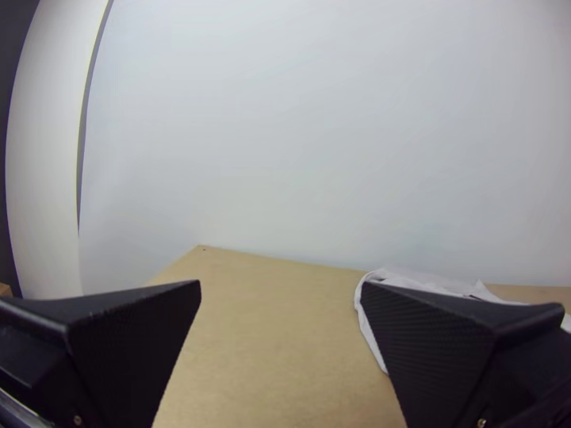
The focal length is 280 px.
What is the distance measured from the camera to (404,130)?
516 millimetres

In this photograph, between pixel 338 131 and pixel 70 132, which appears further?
pixel 70 132

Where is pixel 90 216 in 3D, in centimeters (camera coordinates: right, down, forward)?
(-53.5, 0.6, 61.8)

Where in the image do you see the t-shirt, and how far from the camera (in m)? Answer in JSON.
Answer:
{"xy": [426, 279], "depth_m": 0.455}

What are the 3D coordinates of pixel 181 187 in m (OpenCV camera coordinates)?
(-0.231, -0.060, 0.578)

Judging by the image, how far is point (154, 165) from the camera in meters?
0.575

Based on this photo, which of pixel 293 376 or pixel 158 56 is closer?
pixel 293 376

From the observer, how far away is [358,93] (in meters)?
0.511

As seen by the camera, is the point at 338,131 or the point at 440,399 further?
the point at 338,131

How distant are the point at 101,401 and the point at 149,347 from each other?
0.082 ft

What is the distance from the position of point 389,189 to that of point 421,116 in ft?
0.573

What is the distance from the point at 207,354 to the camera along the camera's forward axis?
26.0 cm

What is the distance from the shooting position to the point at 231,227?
0.583 meters

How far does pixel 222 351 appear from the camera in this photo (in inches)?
10.61

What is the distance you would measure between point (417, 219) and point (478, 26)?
54.7 centimetres

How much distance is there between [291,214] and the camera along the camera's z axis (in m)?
0.568

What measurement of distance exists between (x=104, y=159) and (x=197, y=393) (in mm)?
624

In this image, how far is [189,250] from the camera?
0.543 m
